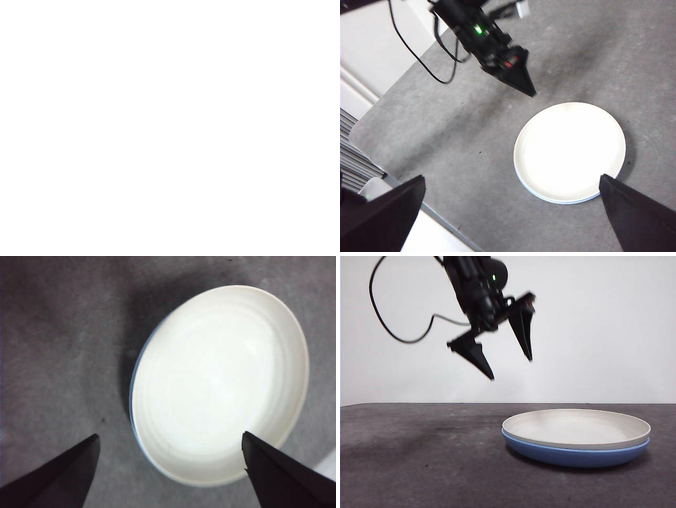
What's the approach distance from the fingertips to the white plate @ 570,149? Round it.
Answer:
To be level with the white plate @ 570,149, the gripper must still advance 30 cm.
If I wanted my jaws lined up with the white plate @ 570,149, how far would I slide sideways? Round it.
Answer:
Measured left/right from the fingertips, the white plate @ 570,149 sits 11 cm to the right.
